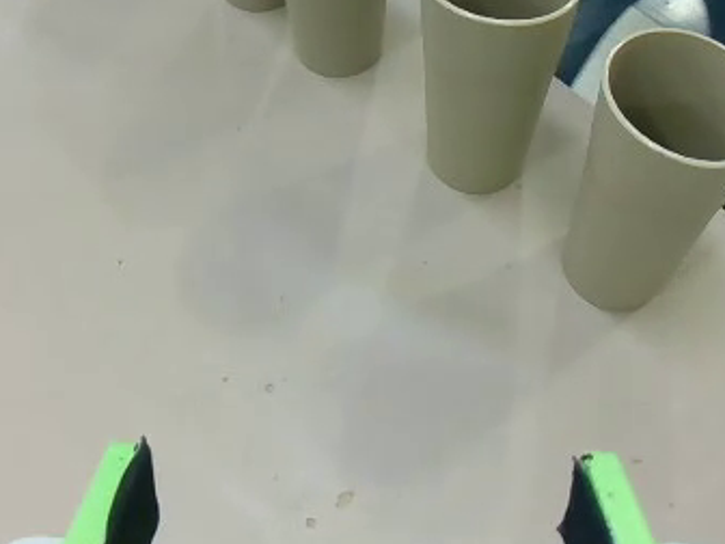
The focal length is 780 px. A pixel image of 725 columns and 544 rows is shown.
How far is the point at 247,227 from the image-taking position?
49.2cm

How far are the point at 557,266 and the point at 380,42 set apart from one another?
0.21 meters

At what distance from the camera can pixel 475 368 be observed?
44.1 centimetres

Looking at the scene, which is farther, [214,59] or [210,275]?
[214,59]

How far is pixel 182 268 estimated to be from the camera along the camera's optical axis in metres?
0.48

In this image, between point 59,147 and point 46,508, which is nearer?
point 46,508

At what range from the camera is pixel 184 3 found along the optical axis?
0.60m

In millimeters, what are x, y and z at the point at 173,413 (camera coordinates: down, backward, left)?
(82, -433, 107)

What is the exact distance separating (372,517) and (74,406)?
0.607 ft

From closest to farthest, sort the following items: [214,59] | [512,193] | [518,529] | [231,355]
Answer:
[518,529]
[231,355]
[512,193]
[214,59]

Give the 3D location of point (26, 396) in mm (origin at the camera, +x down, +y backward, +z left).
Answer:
(78, -439, 202)

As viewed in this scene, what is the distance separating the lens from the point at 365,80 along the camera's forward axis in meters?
0.55

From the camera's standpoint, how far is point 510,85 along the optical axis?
1.324 feet

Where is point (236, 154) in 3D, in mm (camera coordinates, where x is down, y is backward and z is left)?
(-80, -520, 86)

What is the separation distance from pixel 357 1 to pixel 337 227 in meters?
0.15

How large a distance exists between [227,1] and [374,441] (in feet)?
1.24

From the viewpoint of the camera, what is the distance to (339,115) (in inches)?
21.02

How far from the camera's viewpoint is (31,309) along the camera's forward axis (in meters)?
0.47

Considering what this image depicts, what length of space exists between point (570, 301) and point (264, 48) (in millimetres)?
295

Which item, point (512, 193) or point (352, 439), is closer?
point (352, 439)

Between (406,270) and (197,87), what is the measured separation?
0.22m

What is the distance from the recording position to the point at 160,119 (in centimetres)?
53.8

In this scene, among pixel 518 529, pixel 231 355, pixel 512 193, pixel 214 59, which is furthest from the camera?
pixel 214 59
